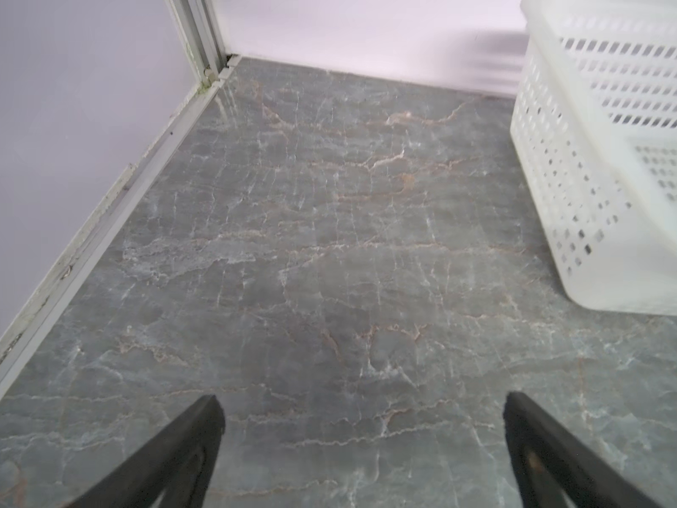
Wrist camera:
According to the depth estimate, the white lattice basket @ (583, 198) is 168 millimeters from the camera.
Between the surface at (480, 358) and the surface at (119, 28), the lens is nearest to the surface at (480, 358).
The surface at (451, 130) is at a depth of 300 millimeters.
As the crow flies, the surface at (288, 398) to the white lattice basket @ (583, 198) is 215 millimeters.
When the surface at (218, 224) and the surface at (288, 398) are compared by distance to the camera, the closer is the surface at (288, 398).
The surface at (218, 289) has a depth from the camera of 210 millimeters.
